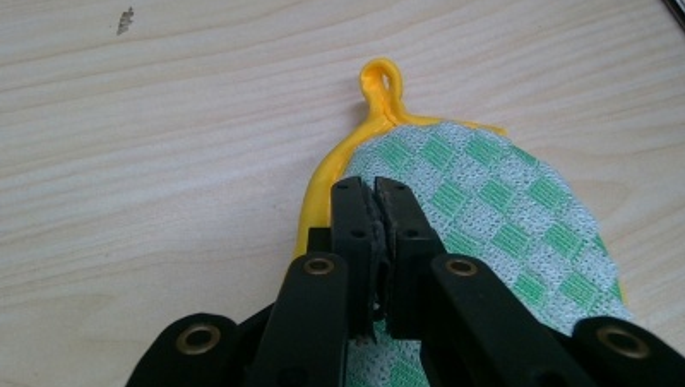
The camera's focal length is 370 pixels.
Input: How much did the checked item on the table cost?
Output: Can't tell from the photo.
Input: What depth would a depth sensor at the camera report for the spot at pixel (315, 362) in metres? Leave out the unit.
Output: 0.051
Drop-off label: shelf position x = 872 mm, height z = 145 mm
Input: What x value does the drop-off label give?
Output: The drop-off label gives x as 872 mm.
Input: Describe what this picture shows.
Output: A black robot gripper is over a round, green-and-white checked pad with a yellow edge and a hanging loop, lying on a light wood-grain table.
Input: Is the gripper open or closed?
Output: Closed, or very nearly so.
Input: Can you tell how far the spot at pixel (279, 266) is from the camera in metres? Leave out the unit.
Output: 0.141
